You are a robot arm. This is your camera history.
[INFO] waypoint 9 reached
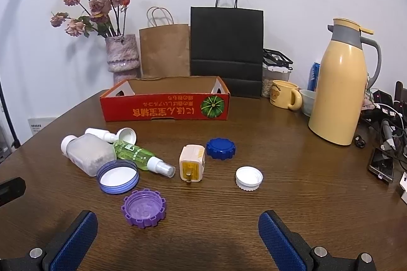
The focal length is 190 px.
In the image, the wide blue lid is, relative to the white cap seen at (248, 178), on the left.
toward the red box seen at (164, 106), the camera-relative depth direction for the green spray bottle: farther
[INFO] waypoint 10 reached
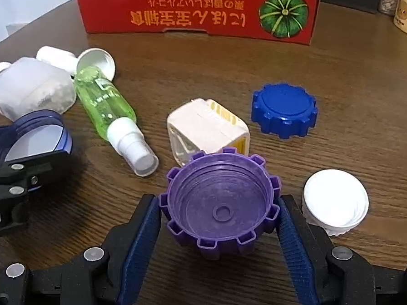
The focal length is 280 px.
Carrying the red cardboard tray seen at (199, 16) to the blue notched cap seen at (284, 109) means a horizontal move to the right in the frame.
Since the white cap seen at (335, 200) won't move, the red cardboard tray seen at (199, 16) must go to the right in the image to meet it.
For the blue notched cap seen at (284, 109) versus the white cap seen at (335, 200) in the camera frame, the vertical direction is up.
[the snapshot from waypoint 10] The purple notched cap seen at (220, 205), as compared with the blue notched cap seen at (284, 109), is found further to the left in the image.
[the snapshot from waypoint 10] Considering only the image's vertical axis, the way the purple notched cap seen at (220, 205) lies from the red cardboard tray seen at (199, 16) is down.
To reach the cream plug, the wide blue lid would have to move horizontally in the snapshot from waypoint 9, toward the right.
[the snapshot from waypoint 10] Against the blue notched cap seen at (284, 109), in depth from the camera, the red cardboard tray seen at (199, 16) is farther.
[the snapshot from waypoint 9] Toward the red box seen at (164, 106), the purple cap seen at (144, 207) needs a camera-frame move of 0.008 meters to the right, 0.181 meters up and 0.220 meters forward.
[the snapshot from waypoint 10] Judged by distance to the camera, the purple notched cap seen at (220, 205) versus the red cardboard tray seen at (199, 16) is closer.
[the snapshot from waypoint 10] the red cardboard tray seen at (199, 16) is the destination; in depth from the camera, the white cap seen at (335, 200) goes farther
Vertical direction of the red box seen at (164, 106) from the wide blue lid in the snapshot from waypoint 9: up
